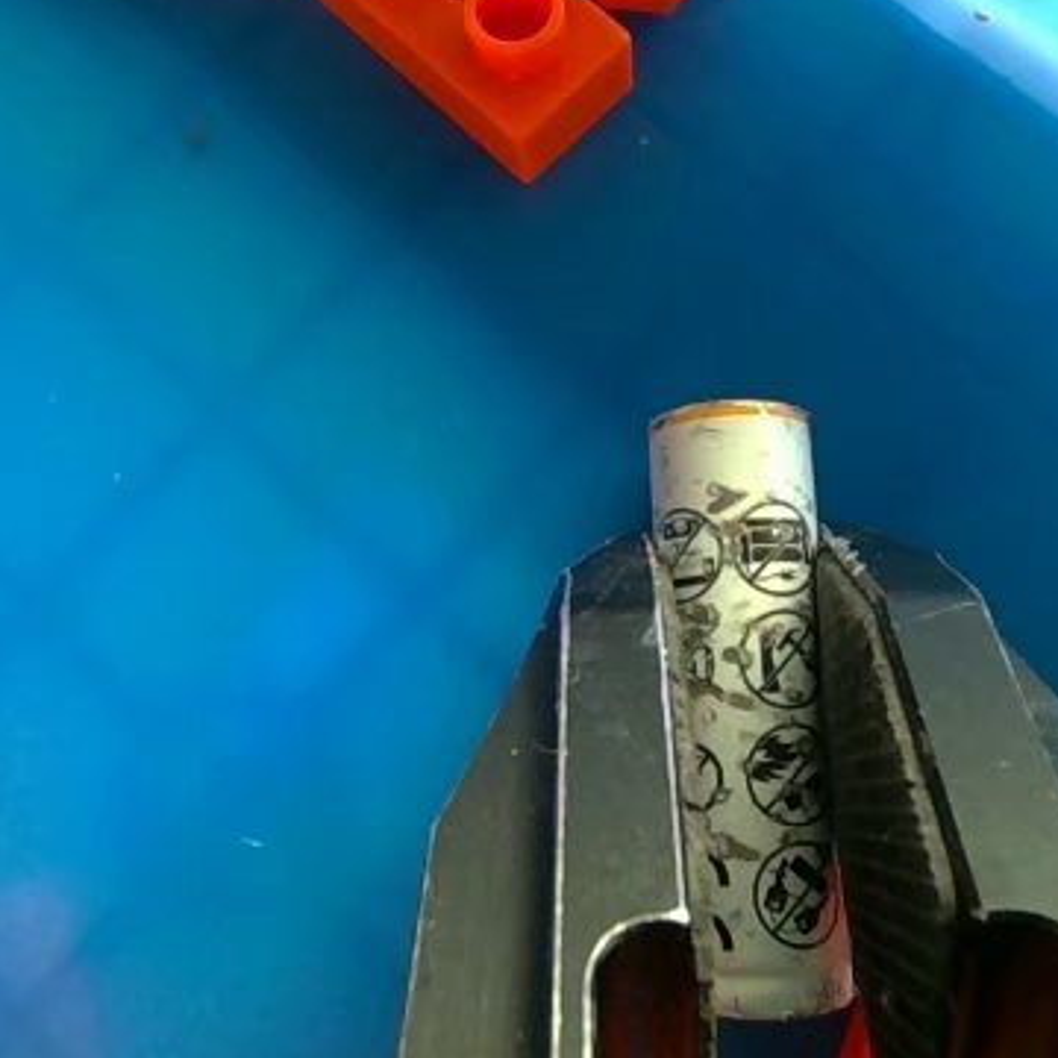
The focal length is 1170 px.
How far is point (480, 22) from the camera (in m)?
0.10
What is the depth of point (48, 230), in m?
0.11
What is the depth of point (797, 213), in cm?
10.8
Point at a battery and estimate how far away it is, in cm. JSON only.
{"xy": [745, 697], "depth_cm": 8.8}
